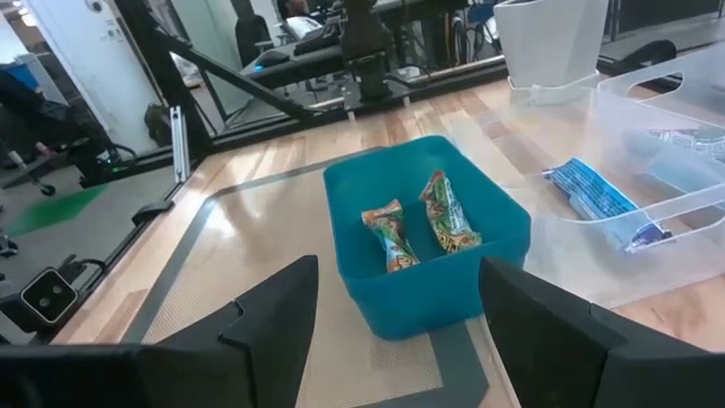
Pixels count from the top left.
Q1. camera-to-spot at [400, 114] minus camera-to-spot at [363, 290]?
A1. 17.6 inches

Q2. camera-to-spot at [372, 128] minus camera-to-spot at [202, 292]?
A2. 10.8 inches

Q3. camera-to-spot at [25, 21] minus camera-to-spot at [711, 254]?
A3. 79.1 inches

Q4. Let me know whether the spot at [579, 364] is farther from the camera than 1.7 inches. Answer yes or no.
A4. Yes

Q5. Distance between the spot at [202, 292] and the spot at [579, 364] please
A5. 14.4 inches

Q6. Calculate the distance from the spot at [25, 21] to the spot at [711, 254].
A6. 127.9 inches

Q7. Taking depth into account, what's the distance between the spot at [372, 128] and the spot at [400, 114]?
A7. 2.6 inches

